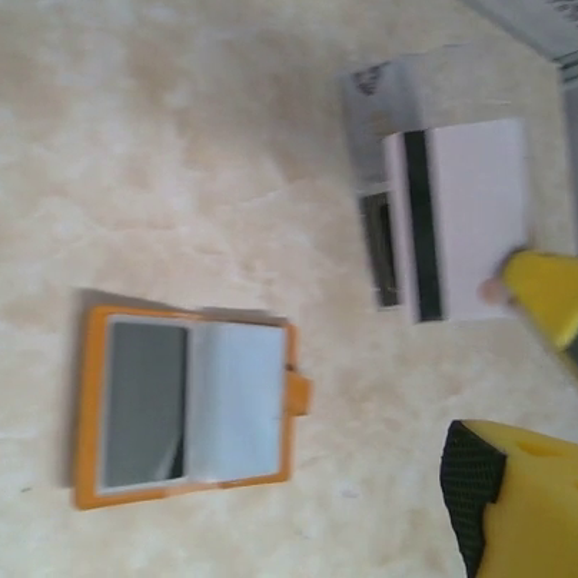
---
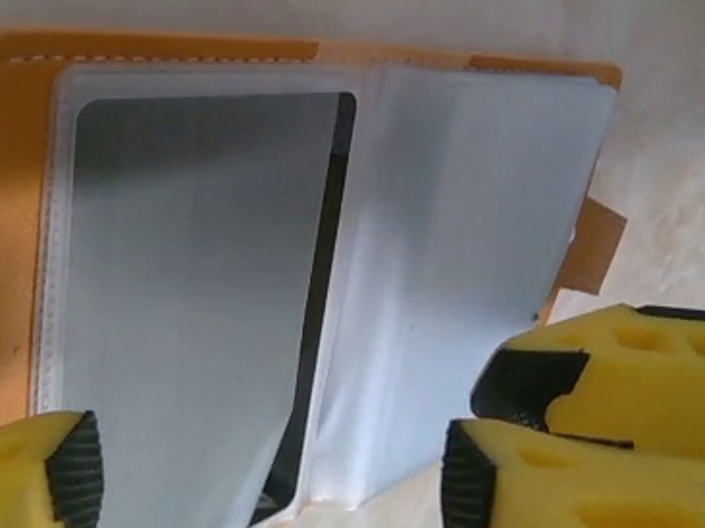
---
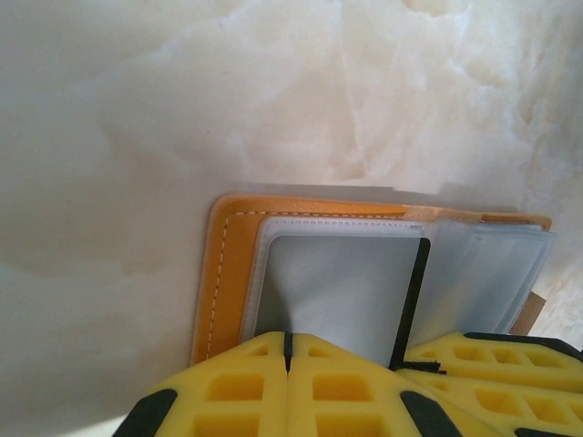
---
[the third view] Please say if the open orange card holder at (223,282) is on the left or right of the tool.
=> left
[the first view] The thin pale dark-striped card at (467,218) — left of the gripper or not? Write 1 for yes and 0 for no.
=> 0
